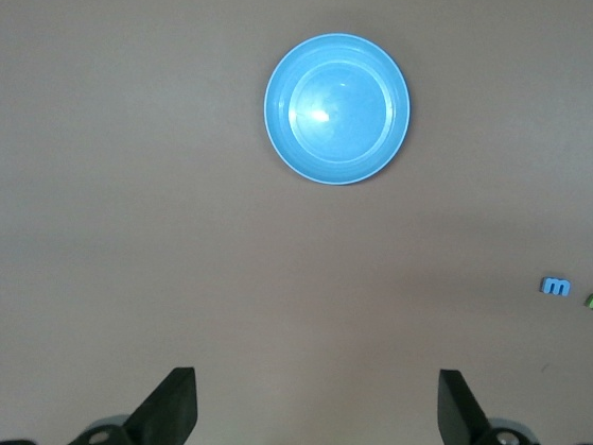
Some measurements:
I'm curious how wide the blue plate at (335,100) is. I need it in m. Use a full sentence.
The real-world width of the blue plate at (335,100) is close to 0.198 meters.

